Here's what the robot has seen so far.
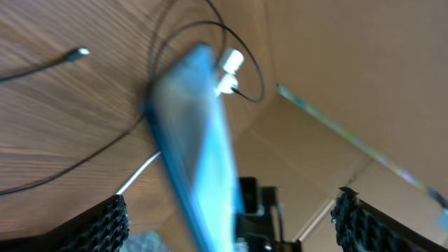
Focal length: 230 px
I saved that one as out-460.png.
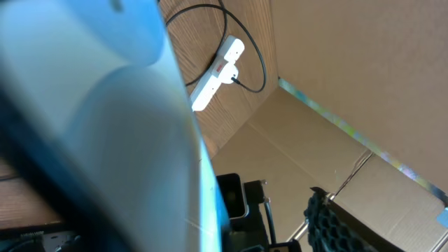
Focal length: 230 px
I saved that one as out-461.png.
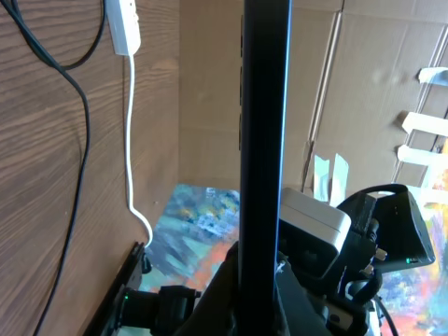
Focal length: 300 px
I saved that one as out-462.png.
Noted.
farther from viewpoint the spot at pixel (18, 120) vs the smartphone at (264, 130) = spot at pixel (18, 120)
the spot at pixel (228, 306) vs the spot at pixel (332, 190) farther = spot at pixel (332, 190)
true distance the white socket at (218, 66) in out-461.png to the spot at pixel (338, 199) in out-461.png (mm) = 666
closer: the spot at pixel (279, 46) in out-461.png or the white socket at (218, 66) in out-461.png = white socket at (218, 66) in out-461.png
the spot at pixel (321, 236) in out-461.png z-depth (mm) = 75
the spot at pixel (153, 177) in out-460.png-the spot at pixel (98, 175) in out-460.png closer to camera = spot at pixel (98, 175) in out-460.png
